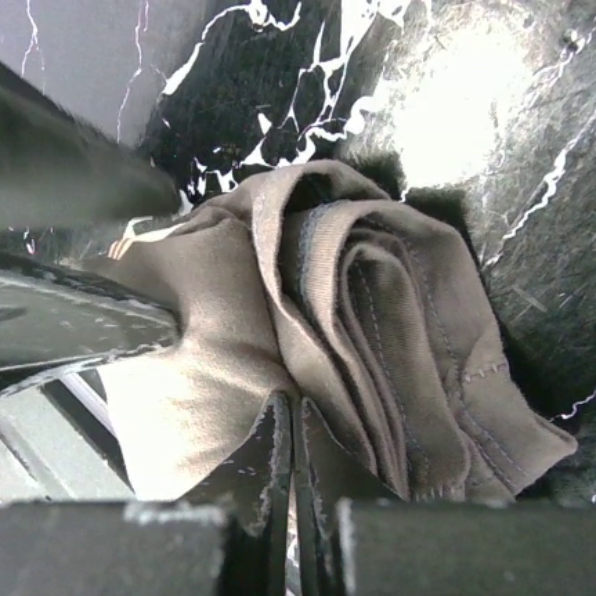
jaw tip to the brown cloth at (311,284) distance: 5 cm
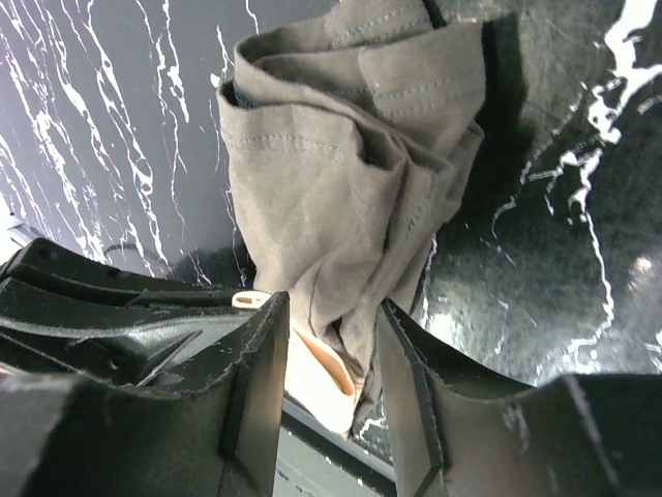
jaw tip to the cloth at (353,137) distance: 6 cm
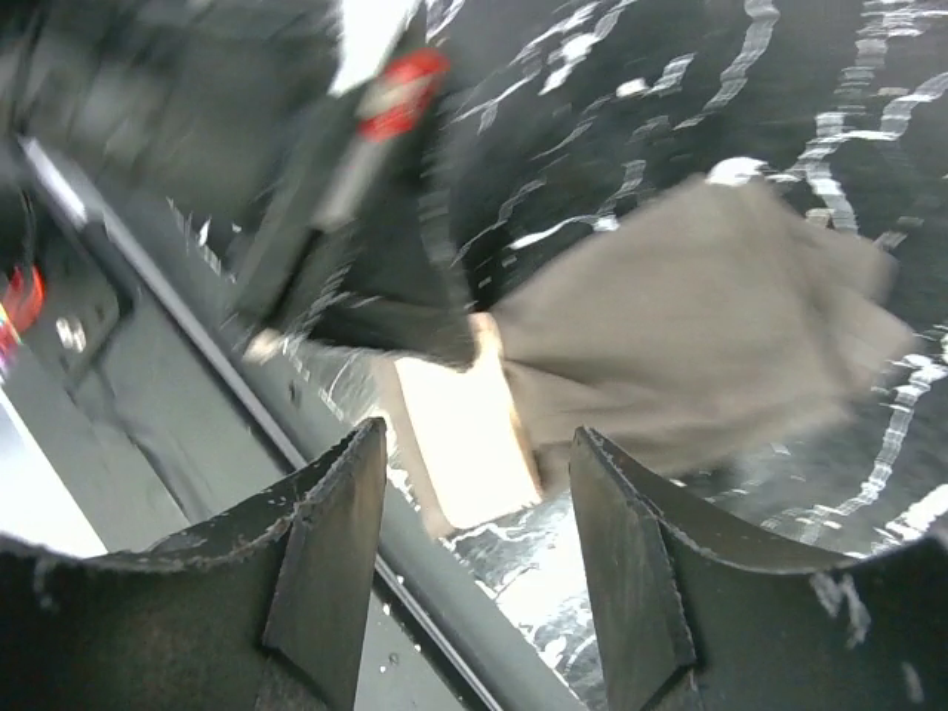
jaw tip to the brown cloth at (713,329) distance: 12 cm
